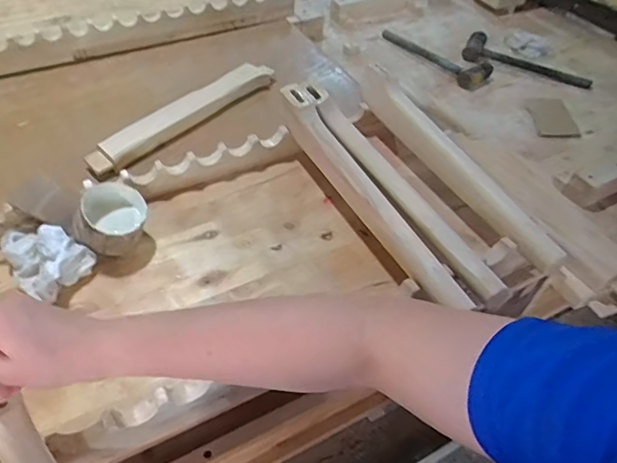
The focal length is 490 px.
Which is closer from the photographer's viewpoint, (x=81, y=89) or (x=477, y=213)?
(x=477, y=213)

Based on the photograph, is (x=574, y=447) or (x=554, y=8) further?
(x=554, y=8)

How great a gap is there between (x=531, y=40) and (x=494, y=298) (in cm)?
110.0

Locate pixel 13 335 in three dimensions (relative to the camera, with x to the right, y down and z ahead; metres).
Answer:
(-0.214, 0.075, 0.345)

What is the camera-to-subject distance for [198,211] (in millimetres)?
690

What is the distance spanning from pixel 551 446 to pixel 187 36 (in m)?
1.017

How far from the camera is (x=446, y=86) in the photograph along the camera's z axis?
1.276 meters

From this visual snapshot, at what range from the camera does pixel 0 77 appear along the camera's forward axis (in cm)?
91.9

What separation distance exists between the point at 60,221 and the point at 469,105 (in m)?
0.949

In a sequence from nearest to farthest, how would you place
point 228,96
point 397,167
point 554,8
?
point 397,167
point 228,96
point 554,8

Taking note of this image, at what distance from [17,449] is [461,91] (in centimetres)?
118.7

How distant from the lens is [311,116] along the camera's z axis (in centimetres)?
70.7

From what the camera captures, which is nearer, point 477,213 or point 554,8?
point 477,213

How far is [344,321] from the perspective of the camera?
0.360 meters

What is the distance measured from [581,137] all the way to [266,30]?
30.09 inches

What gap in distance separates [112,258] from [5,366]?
28.3 centimetres

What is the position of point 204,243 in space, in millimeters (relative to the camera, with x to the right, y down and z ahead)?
(-139, 15, 652)

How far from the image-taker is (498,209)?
2.089 ft

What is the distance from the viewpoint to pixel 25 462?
15.22 inches

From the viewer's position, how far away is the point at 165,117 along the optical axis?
81.7cm

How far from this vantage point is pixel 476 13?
4.972 ft

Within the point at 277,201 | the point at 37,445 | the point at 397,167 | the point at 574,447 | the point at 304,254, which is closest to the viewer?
the point at 574,447

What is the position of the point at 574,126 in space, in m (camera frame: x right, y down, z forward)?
(0.615, -0.244, 1.178)
